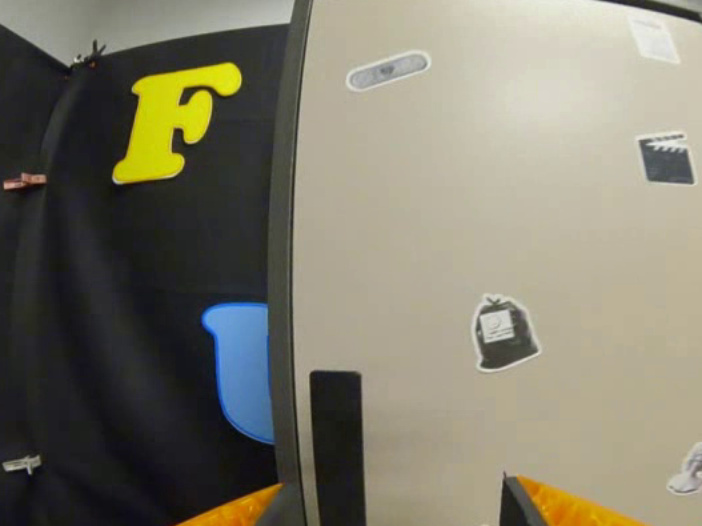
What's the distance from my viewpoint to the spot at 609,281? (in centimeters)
23.5 cm.
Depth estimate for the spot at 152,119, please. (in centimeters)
84.1 cm from the camera.
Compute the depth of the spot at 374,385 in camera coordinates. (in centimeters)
It's roughly 25.5 cm from the lens.
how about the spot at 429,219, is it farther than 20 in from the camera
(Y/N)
N
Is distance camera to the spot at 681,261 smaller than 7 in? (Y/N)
N
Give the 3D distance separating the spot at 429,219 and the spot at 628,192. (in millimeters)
It comes to 138 mm.
